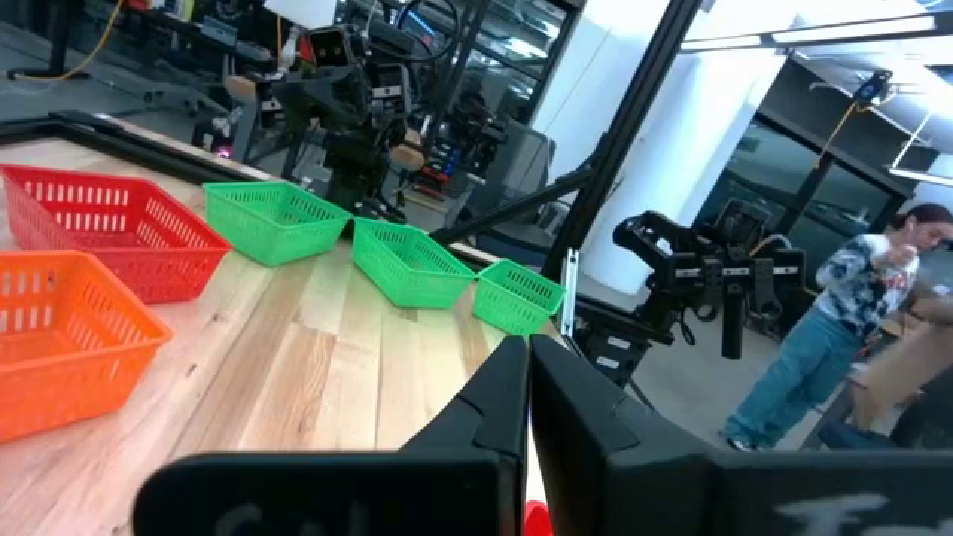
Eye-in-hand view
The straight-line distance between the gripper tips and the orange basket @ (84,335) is 13 in.
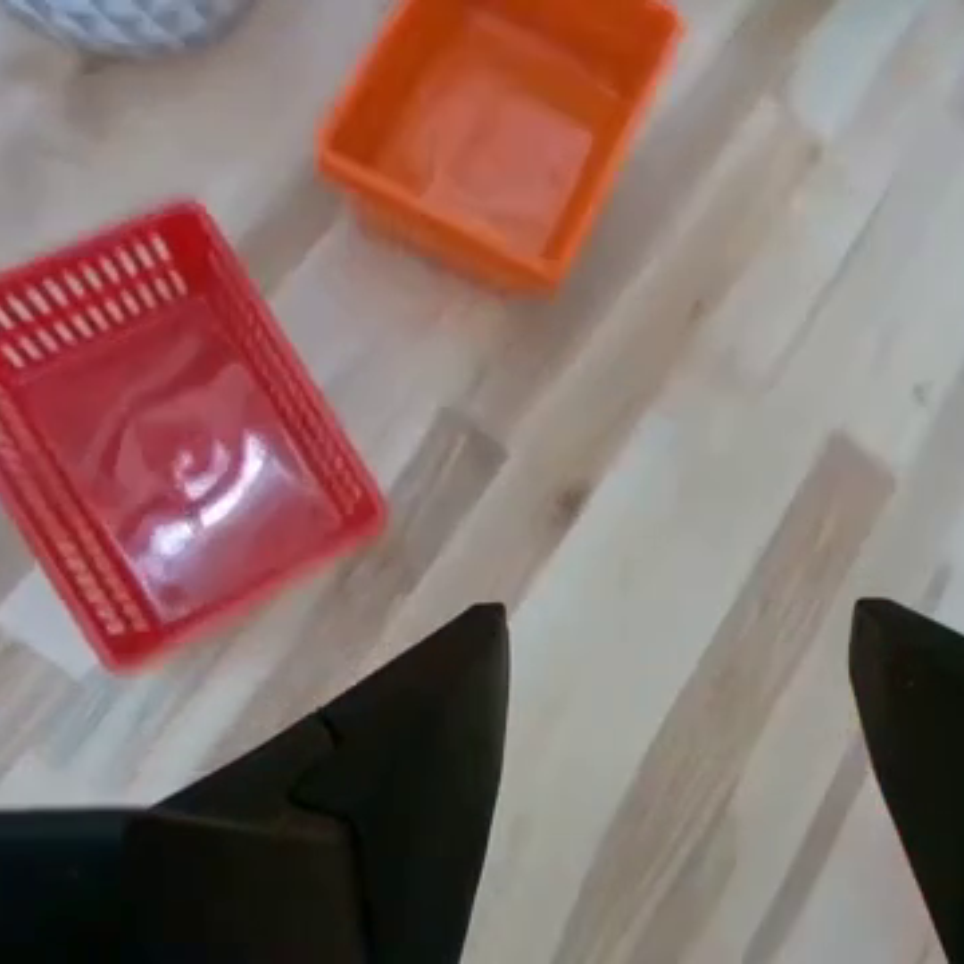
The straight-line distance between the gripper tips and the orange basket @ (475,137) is 15 in.
